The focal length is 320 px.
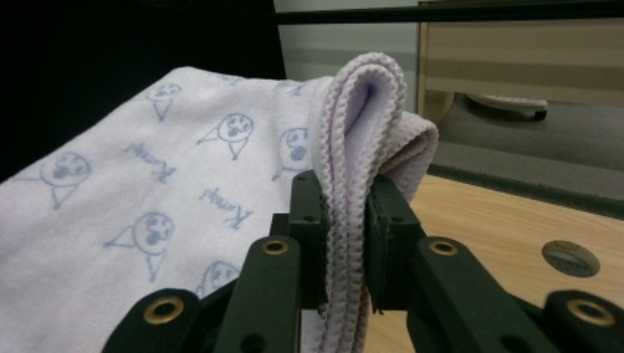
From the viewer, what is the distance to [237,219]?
107mm

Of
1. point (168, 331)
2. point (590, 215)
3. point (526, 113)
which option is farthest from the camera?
point (526, 113)

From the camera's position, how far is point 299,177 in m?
0.098

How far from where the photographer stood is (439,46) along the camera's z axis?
4.104 feet

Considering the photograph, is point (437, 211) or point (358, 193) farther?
point (437, 211)

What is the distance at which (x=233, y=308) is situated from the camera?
0.053 metres

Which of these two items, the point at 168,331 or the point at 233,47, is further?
the point at 233,47

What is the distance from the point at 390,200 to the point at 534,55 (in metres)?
1.339

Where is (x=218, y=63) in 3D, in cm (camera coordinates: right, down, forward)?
(-36.4, -44.8, 125.8)

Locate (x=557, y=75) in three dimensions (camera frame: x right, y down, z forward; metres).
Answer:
(0.854, -0.353, 1.098)

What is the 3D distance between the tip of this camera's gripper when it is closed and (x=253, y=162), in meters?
0.038

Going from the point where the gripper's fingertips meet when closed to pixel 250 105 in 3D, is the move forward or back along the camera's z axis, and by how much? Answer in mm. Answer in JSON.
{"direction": "forward", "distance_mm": 43}

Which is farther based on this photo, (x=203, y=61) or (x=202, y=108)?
(x=203, y=61)

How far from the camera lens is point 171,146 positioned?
0.149 metres

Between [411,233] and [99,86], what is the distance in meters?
1.107

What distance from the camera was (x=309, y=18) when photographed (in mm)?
1143

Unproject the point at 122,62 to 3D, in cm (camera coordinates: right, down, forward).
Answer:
(-57.5, -35.2, 97.1)

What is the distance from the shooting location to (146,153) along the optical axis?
0.145 meters

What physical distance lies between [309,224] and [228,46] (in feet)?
4.431

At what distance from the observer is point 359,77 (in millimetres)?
93

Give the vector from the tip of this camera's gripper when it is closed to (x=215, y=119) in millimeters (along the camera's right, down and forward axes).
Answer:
(-55, -36, 43)

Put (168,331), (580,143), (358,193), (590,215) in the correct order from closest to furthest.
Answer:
(168,331) < (358,193) < (590,215) < (580,143)

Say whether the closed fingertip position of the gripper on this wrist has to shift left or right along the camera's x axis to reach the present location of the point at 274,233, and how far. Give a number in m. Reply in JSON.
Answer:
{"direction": "left", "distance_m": 0.019}

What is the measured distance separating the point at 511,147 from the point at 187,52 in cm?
142.6

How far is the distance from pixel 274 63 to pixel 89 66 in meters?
0.766

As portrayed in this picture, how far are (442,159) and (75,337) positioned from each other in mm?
1523

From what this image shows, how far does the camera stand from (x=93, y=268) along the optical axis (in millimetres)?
113
